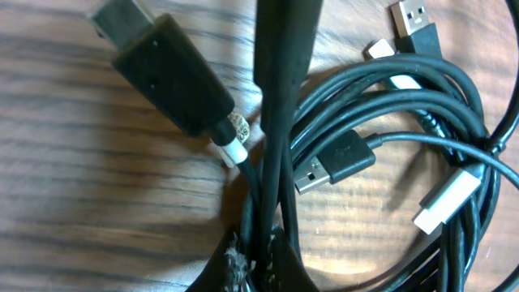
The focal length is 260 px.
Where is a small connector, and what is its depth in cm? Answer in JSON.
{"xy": [346, 156], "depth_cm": 9.9}
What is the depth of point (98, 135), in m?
0.081
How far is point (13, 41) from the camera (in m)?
0.072
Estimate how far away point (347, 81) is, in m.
0.094
